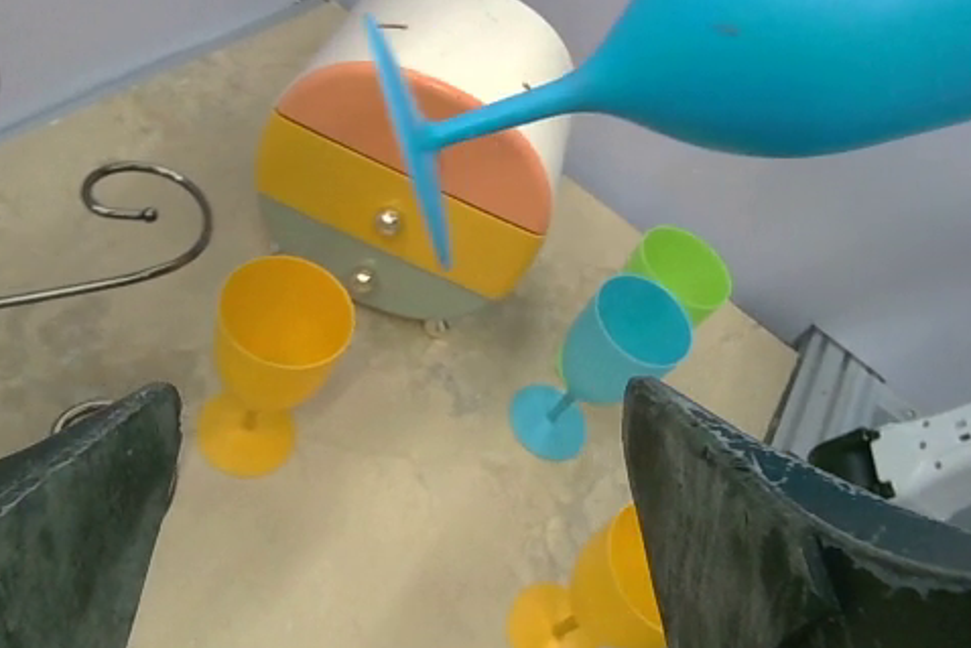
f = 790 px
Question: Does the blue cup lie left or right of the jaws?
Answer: Right

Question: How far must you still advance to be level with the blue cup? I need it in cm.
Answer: 25.1 centimeters

